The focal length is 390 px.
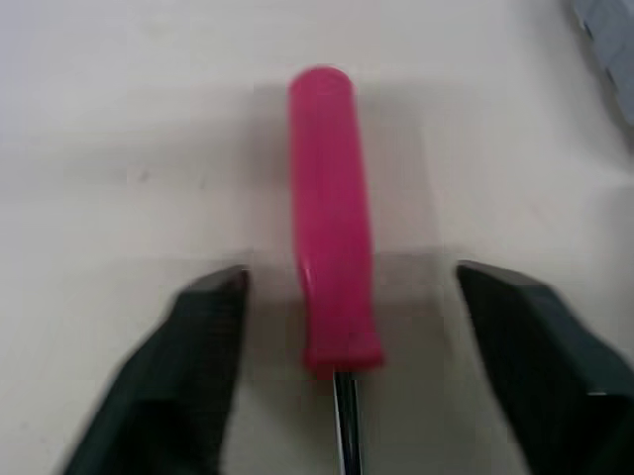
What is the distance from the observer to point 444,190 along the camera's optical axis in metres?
0.119

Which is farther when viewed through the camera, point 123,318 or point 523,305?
point 123,318

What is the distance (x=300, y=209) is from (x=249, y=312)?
30 mm

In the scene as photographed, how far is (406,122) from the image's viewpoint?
129 mm

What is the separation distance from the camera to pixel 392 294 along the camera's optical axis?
0.104m

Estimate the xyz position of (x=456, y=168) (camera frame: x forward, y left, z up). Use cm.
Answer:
(12.3, -4.3, 2.3)

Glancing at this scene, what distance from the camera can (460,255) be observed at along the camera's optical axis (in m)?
0.110

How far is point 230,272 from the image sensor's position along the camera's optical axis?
3.81 inches

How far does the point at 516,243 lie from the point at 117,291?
4.39 inches

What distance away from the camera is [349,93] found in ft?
0.369

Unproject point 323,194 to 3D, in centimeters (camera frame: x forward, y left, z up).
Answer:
(9.8, -0.1, 1.2)

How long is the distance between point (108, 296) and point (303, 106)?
0.074 meters

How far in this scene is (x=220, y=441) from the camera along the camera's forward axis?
74mm

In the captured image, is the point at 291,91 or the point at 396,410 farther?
the point at 291,91

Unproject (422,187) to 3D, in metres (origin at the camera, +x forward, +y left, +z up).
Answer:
(0.119, -0.031, 0.017)

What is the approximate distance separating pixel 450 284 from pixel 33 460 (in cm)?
10.9

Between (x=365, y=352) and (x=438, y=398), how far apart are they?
0.022 m

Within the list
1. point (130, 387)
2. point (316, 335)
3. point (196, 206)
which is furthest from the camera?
point (196, 206)

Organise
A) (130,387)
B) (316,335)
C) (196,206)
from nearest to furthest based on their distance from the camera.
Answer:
(130,387) < (316,335) < (196,206)

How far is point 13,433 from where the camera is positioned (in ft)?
0.293

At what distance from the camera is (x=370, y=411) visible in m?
0.091

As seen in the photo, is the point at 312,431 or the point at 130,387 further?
the point at 312,431

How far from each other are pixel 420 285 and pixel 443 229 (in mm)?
20
